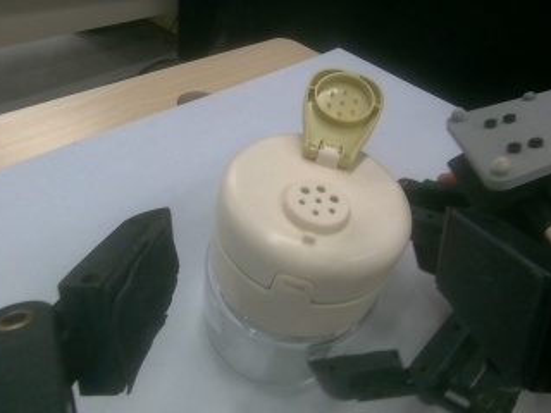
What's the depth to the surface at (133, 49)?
about 1.707 m
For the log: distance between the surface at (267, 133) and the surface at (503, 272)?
about 0.316 m
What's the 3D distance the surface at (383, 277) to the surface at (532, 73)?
about 0.569 m
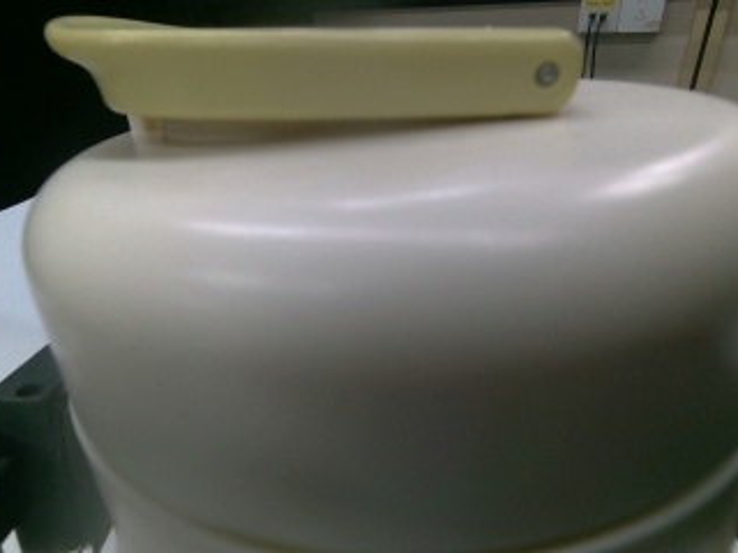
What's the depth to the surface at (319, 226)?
about 0.049 m
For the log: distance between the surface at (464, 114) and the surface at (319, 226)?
about 0.026 m
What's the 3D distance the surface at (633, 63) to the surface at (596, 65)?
about 0.087 m
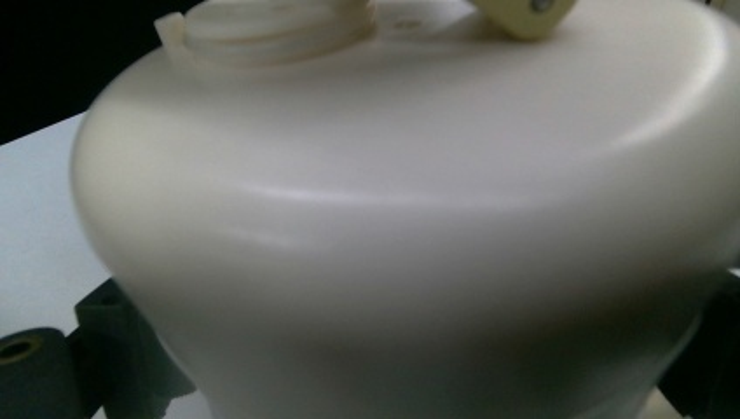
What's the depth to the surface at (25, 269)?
about 0.196 m
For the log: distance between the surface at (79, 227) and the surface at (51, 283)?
about 0.044 m
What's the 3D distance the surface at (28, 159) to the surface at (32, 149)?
about 0.021 m
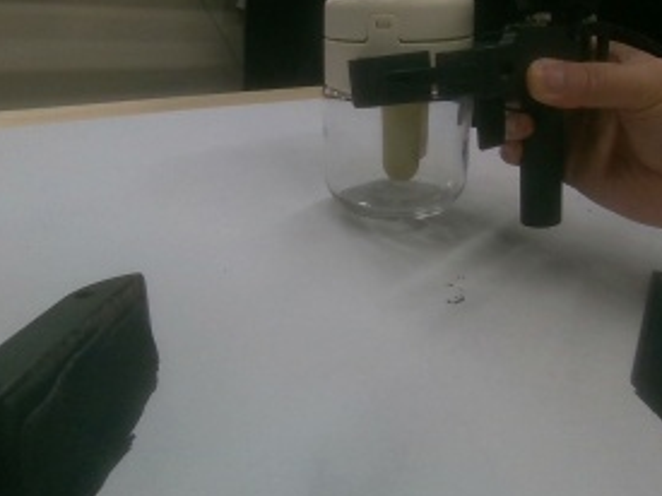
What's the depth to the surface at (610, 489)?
about 0.171 m
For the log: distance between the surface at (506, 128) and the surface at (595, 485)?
about 0.172 m
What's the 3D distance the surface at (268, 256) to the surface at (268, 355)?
about 0.074 m
